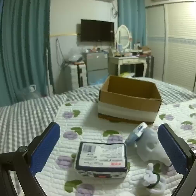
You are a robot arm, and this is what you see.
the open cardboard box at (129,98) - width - 206 millimeters.
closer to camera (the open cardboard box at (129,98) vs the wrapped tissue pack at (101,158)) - The wrapped tissue pack.
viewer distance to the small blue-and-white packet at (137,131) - 285 millimeters.
